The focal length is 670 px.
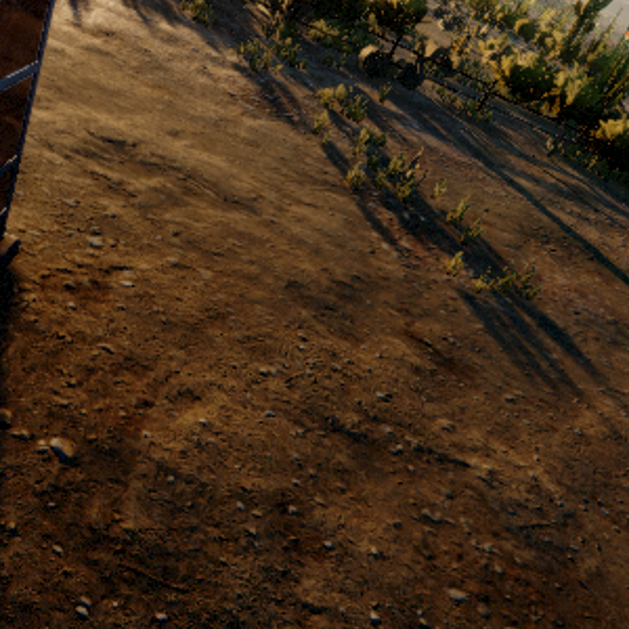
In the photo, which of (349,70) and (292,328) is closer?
(292,328)

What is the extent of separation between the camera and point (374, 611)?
3.54 m

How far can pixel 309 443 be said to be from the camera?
4.44m

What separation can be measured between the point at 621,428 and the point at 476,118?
13345 millimetres

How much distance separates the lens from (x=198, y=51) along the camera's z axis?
12342 millimetres

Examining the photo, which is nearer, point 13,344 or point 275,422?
point 13,344

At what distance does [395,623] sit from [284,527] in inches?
28.8

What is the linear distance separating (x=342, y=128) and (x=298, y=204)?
443 centimetres

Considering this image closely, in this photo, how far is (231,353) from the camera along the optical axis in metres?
4.88

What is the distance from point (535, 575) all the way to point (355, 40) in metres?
17.4

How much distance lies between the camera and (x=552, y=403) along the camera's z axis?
6.70 m

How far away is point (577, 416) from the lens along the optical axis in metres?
6.71

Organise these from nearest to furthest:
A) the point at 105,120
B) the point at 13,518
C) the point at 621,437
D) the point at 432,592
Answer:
the point at 13,518
the point at 432,592
the point at 621,437
the point at 105,120

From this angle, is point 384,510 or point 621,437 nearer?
point 384,510

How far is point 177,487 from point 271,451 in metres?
0.78

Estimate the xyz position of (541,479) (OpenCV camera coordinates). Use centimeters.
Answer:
(164, 125, 543)

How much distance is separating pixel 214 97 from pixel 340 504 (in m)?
7.84

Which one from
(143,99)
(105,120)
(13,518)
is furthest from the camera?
(143,99)

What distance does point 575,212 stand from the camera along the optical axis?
559 inches

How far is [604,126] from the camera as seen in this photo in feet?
65.9

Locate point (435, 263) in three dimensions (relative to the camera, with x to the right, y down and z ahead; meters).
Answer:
(1.34, -0.59, 8.44)

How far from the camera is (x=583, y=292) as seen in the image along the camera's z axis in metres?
9.98

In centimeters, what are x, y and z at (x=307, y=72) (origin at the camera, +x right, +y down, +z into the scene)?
(-29, -516, 1492)
